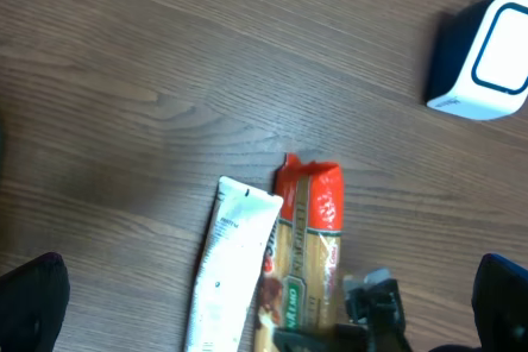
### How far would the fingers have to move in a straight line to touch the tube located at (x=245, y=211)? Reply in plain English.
That's about 30.0cm.

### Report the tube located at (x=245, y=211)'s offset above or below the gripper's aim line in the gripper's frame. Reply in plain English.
It's 16.5cm down in the gripper's frame.

